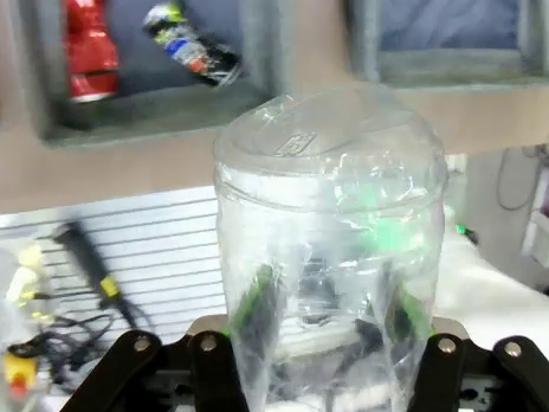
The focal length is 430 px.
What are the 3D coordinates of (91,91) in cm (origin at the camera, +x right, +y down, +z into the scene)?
(-20.3, -12.2, 43.4)

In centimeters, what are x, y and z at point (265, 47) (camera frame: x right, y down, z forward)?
(-1.2, -17.6, 45.9)

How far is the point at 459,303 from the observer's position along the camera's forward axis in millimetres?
553

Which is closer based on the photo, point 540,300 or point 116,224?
point 540,300

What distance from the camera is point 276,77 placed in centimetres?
45.2

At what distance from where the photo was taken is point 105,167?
528mm

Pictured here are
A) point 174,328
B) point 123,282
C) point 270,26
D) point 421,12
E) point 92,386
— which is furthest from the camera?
point 174,328

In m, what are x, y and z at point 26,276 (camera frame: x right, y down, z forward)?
(-0.475, 0.139, 0.722)

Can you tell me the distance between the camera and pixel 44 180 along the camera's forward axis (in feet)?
1.712

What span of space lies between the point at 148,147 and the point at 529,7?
54.7 centimetres

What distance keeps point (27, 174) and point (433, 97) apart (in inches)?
22.07

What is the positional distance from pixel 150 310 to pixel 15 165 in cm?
43.0

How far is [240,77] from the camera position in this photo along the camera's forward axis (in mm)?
492

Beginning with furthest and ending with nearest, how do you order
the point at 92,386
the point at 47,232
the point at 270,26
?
the point at 47,232, the point at 270,26, the point at 92,386

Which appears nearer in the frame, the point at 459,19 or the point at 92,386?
the point at 92,386

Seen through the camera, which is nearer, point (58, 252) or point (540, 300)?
point (540, 300)

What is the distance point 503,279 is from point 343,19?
0.417 metres

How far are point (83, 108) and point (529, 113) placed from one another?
637 mm

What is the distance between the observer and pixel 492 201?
177.9 cm

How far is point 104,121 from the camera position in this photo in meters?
0.489

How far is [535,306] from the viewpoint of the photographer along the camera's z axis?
484 millimetres

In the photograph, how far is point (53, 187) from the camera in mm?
530

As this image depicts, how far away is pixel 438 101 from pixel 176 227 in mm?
478
